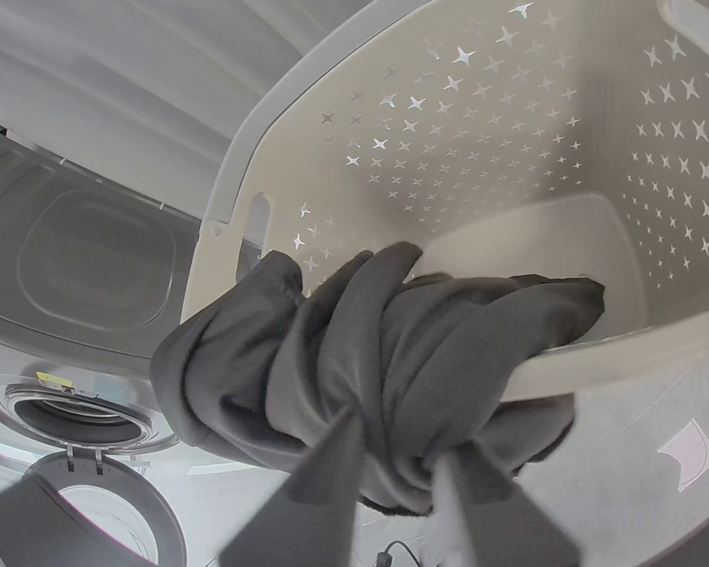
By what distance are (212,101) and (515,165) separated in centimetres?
57.8

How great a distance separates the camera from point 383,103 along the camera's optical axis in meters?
0.226

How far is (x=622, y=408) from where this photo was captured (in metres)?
0.207

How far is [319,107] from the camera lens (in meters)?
0.235

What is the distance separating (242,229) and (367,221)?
6.81 inches

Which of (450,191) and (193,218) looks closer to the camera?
(450,191)

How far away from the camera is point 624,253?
23.6 cm

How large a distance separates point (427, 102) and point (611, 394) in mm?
407

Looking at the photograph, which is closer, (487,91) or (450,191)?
(487,91)

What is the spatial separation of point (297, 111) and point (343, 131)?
0.053 m

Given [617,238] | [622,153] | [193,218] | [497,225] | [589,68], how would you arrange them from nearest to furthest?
[589,68]
[622,153]
[617,238]
[497,225]
[193,218]

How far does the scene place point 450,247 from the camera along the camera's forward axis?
43.6 centimetres

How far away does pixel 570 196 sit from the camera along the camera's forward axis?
0.306m

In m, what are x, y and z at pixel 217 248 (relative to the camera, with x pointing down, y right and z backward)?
(-0.030, -0.122, -0.227)

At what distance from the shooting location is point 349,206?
13.21 inches

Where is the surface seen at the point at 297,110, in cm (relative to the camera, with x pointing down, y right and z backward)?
(-17.2, -6.3, -23.8)

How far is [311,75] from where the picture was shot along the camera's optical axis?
0.668ft

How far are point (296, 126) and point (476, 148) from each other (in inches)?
8.08

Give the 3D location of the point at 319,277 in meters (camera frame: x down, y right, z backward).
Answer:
(-0.007, -0.040, -0.306)

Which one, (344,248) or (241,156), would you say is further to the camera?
(344,248)

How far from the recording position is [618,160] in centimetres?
18.2

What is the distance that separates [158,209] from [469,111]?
2.042 feet

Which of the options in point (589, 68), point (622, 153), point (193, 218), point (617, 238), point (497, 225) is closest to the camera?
point (589, 68)
